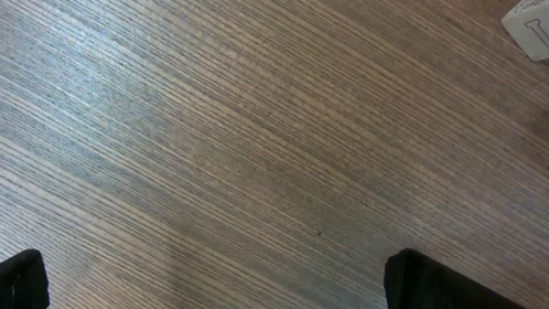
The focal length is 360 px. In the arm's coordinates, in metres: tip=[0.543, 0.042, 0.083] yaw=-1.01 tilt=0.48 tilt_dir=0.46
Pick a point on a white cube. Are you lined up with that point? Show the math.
White cube: pixel (538, 21)
Where the gripper would land: (211, 209)
Error right in the image ≈ 0.160 m
Error up in the image ≈ 0.097 m
Image right, in the arm's axes = (cos(yaw), sin(yaw)) = (cos(-1.01), sin(-1.01)) = (0.532, -0.847)
Image up, in the arm's axes = (-sin(yaw), cos(yaw)) = (0.847, 0.532)
Move = error right * image right + error up * image up = 0.160 * (0.532, -0.847) + 0.097 * (0.847, 0.532) = (0.167, -0.084) m
Target = tip + move = (0.543, 0.042) + (0.167, -0.084) = (0.710, -0.042) m
Distance to move = sqrt(0.167^2 + (-0.084)^2) = 0.187 m
Lined up (within 0.02 m)? 0.187 >= 0.02, so no
